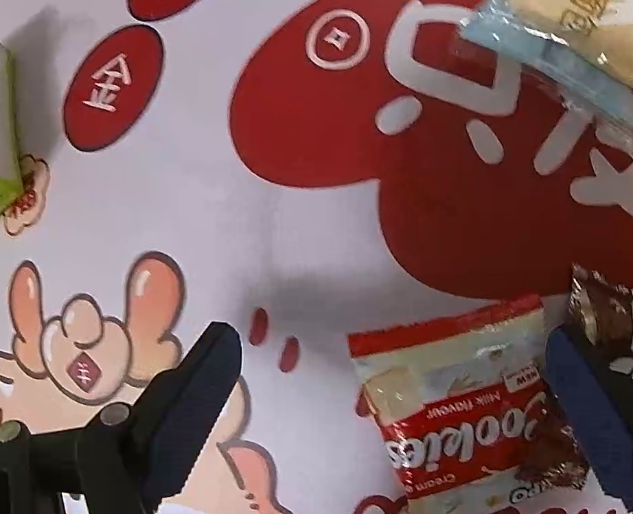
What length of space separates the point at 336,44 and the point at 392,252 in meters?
0.087

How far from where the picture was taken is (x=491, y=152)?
14.6 cm

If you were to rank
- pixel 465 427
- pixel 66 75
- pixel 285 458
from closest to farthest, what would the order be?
pixel 465 427 → pixel 285 458 → pixel 66 75

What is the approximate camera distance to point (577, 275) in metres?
0.134

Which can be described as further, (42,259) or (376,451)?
(42,259)

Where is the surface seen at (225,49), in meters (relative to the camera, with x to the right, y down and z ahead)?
(-0.042, -0.086, 0.161)

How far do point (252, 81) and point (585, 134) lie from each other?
139 millimetres

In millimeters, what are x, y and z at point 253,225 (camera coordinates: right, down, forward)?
(-23, -11, 154)

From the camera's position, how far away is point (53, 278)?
6.40 inches

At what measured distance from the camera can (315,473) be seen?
0.474 feet

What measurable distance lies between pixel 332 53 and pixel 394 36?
0.027 metres

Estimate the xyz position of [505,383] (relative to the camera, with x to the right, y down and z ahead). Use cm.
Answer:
(6.1, 4.3, 12.6)

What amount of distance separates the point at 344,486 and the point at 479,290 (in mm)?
89

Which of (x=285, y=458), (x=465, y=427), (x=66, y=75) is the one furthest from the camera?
(x=66, y=75)

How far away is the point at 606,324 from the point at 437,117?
0.331 feet

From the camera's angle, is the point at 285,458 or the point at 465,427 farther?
the point at 285,458

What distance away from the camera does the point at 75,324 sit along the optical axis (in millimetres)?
160

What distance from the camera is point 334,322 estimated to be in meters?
0.148

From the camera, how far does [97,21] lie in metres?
0.172

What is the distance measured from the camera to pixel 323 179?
0.152 meters

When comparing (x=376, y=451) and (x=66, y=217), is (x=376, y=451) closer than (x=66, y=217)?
Yes

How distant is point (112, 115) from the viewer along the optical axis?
6.50 inches
